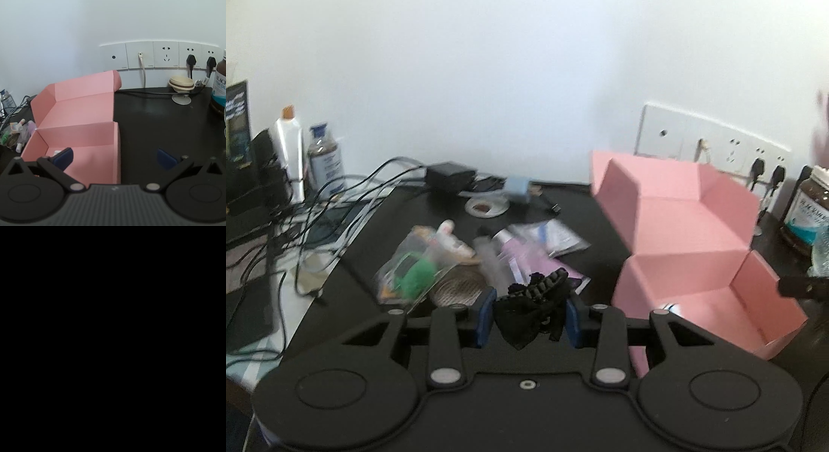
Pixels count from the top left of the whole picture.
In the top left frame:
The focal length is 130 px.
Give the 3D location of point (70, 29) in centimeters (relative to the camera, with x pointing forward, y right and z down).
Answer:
(35.0, -14.4, -28.2)

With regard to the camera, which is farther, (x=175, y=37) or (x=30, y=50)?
(x=30, y=50)

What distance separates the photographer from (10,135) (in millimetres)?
293

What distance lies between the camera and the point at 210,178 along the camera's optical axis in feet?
0.163

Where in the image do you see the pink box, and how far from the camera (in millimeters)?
(82, 125), 226 millimeters

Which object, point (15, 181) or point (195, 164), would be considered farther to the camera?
point (195, 164)

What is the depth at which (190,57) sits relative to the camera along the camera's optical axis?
1.074ft

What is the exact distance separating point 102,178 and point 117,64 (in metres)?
0.340

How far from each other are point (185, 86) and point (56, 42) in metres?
0.454

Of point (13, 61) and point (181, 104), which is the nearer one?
point (181, 104)

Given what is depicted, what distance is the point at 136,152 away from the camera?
0.748 ft

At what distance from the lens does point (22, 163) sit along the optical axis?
0.067m

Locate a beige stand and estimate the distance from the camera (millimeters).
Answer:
[181,84], 334 millimeters

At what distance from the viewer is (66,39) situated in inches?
14.62

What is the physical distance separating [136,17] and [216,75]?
0.278 meters

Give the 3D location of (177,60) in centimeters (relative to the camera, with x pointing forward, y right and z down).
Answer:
(35.6, 20.8, -17.2)

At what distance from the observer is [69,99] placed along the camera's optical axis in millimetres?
319

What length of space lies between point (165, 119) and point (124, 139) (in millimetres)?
109

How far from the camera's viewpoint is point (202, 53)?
0.319 metres
